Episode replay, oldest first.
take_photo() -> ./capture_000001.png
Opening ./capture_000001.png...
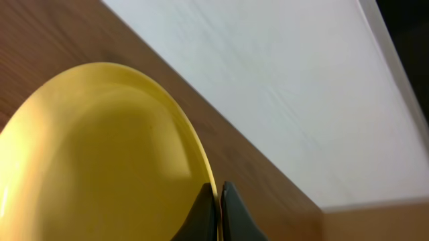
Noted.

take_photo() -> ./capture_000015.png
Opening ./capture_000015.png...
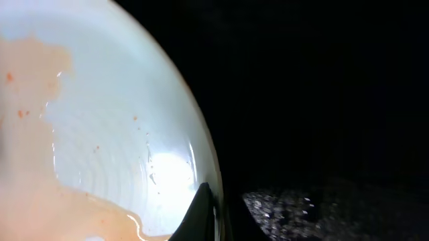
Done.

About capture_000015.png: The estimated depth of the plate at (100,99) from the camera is 99 mm.
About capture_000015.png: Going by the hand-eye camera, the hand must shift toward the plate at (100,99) up.
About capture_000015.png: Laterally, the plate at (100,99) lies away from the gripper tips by 51 mm to the left.
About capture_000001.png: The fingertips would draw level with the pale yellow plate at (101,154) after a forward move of 42 mm.
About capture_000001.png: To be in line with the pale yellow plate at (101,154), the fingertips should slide 70 mm to the left.
